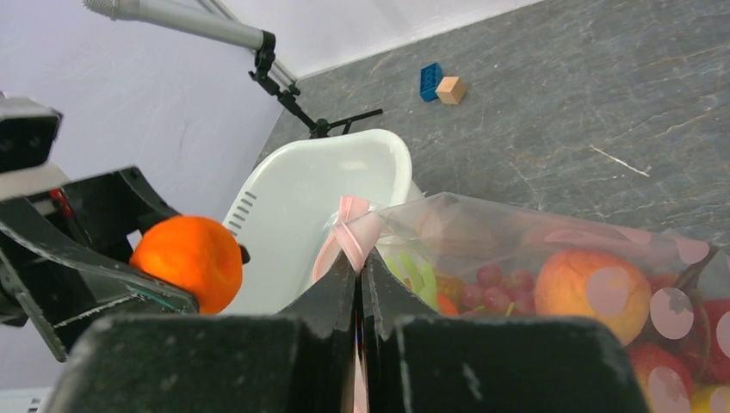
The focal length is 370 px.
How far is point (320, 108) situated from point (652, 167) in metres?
0.627

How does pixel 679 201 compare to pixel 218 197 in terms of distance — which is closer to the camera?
pixel 679 201

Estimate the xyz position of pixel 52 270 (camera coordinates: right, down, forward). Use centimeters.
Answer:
(-18.1, 3.7, 21.5)

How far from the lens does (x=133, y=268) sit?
218 mm

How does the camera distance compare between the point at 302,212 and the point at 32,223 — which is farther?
the point at 302,212

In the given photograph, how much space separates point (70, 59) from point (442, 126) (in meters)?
0.690

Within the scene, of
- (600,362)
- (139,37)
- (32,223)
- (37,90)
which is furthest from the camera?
(139,37)

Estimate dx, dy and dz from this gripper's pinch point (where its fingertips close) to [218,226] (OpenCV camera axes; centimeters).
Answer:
(-9.6, -0.4, 10.0)

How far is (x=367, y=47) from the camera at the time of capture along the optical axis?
823mm

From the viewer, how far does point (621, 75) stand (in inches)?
17.13

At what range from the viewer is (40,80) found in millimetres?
654

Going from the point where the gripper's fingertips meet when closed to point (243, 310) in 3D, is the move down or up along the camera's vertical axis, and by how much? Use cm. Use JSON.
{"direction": "down", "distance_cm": 13.2}

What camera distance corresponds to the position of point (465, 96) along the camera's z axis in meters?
0.574

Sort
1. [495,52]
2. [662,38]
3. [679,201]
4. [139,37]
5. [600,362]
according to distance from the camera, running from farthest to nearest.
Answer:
[139,37]
[495,52]
[662,38]
[679,201]
[600,362]

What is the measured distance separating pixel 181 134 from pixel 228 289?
2.347 ft

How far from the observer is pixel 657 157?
368 millimetres

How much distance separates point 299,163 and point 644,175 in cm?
40.7

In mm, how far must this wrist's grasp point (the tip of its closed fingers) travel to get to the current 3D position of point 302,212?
468

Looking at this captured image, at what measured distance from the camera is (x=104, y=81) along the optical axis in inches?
28.45

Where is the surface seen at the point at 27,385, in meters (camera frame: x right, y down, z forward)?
(-0.591, 0.312, 0.651)

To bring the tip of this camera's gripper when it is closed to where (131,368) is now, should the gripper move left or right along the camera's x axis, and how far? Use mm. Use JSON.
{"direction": "left", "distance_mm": 18}

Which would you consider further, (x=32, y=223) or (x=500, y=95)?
(x=500, y=95)

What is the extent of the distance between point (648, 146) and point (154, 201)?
1.532 ft

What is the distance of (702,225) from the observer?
1.048 feet

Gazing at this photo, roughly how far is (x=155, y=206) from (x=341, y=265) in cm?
22.8

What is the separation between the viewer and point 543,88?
493mm

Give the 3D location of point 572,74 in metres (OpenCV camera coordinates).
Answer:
(0.271, -0.172, 0.476)
